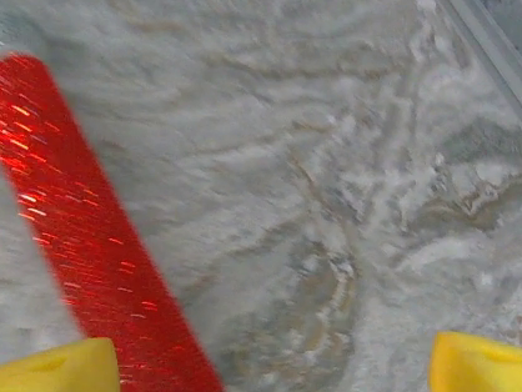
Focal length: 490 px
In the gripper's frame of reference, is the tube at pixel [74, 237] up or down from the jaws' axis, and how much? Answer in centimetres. down 3.2
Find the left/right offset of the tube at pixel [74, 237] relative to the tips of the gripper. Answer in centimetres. left 7.7
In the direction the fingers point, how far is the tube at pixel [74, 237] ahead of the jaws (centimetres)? 9.4
